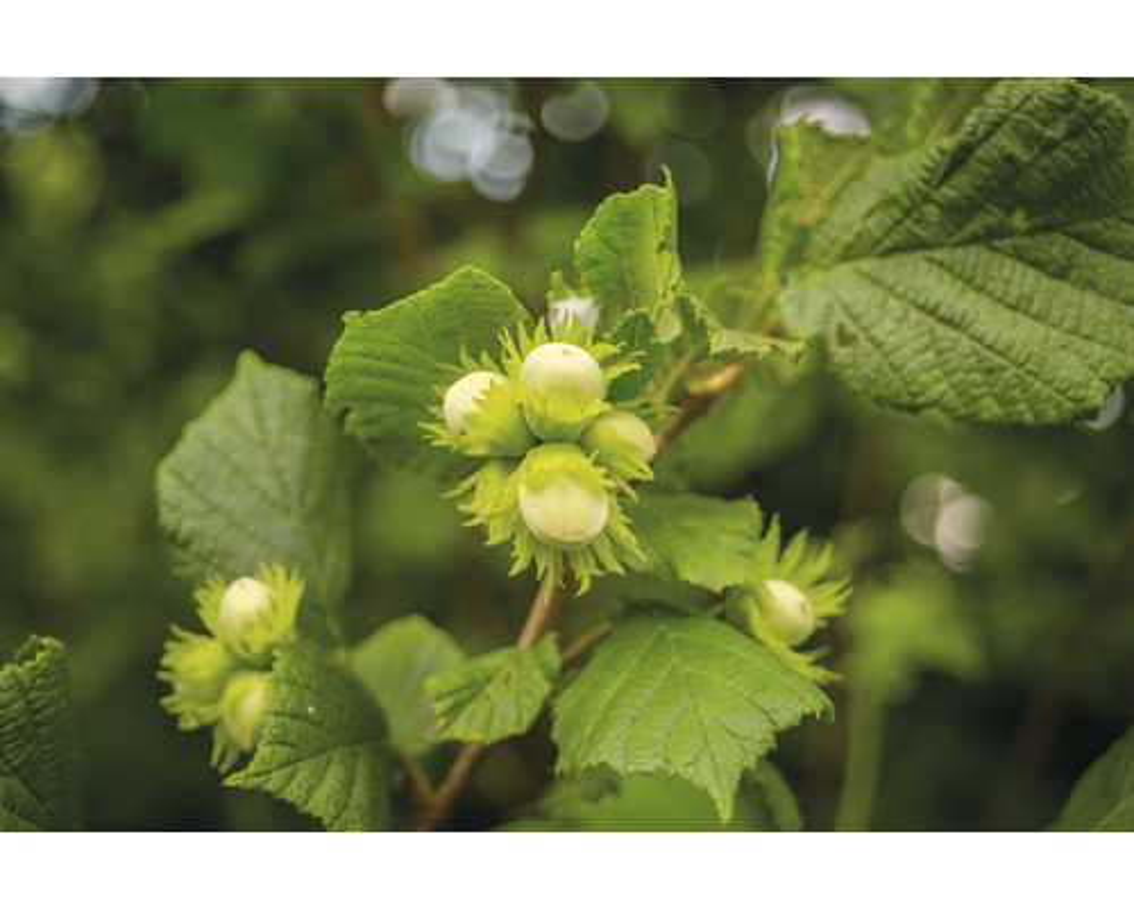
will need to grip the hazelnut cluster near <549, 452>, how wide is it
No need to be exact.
4 cm

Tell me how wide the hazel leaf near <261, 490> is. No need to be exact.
4 cm

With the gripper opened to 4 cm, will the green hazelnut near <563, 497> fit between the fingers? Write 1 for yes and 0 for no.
1

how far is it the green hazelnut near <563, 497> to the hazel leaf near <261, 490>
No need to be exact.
10 cm

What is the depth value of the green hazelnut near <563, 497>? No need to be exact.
22 cm

